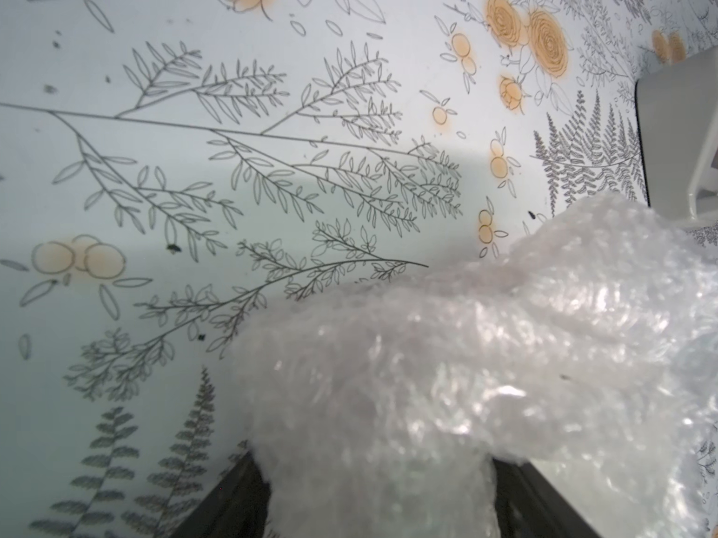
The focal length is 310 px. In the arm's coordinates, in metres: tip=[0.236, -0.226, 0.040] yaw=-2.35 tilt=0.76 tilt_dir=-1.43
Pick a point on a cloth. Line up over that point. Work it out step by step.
Cloth: at (119, 193)
Where the gripper would land: (345, 430)
Offset right in the image ≈ -0.070 m
Offset up in the image ≈ 0.073 m
Image right, in the arm's axes = (cos(yaw), sin(yaw)) = (cos(-2.35), sin(-2.35)) = (-0.703, -0.711)
Image up, in the arm's axes = (-sin(yaw), cos(yaw)) = (0.711, -0.703)
Move = offset right × image right + offset up × image up = -0.070 × (-0.703, -0.711) + 0.073 × (0.711, -0.703) = (0.101, -0.002) m
New position = tip + move = (0.236, -0.226) + (0.101, -0.002) = (0.337, -0.228) m
Length of the move = √(0.101² + (-0.002)²) = 0.101 m
Lined up already (within 0.02 m)? 0.101 ≥ 0.02, so no
